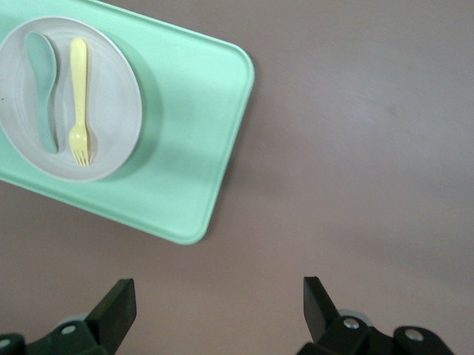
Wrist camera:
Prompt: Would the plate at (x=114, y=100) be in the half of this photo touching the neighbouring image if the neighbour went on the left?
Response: Yes.

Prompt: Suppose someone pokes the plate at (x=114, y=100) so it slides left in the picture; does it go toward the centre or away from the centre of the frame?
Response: Away from the centre.

